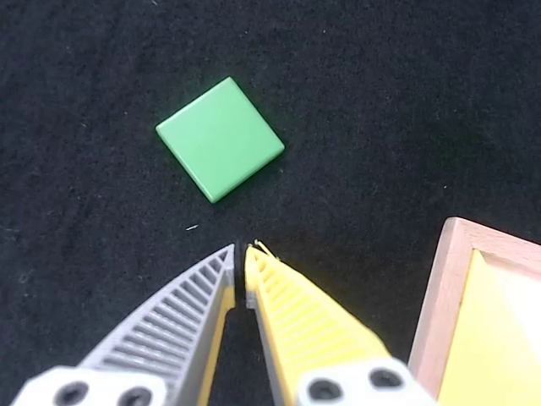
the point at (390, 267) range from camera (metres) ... 0.15
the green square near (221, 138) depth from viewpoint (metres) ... 0.14
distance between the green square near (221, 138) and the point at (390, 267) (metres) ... 0.08
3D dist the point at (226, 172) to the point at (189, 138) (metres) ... 0.02
